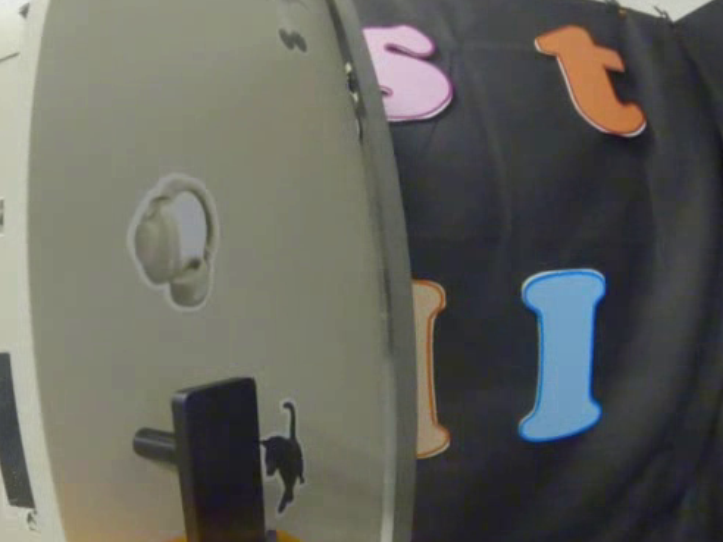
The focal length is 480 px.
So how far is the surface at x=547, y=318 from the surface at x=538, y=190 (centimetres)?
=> 21.2 cm
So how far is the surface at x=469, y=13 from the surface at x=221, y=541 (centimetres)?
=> 86.3 cm
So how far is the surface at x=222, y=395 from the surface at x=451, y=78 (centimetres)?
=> 70.8 cm
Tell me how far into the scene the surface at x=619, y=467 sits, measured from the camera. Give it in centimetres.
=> 66.7 cm
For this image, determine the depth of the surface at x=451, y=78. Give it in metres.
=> 0.680 m
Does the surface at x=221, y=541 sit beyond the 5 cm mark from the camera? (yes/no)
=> yes
